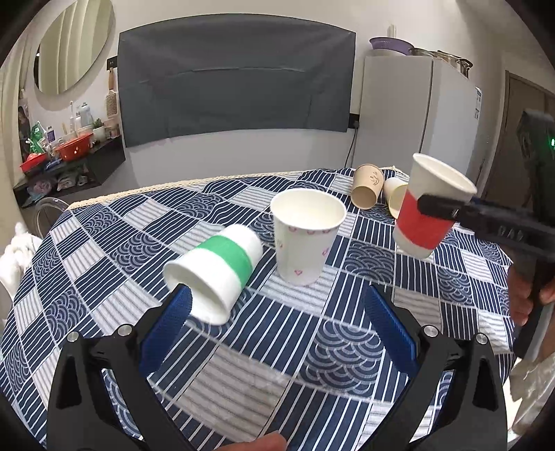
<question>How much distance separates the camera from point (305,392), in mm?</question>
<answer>137 mm</answer>
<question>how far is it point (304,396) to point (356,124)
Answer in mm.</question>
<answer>1241 mm</answer>
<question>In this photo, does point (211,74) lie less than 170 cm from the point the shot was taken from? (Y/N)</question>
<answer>Y</answer>
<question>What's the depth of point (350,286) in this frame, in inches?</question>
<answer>9.3 in</answer>
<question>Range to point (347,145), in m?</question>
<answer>1.121 m</answer>
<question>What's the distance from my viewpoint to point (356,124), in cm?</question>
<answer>105.3 cm</answer>
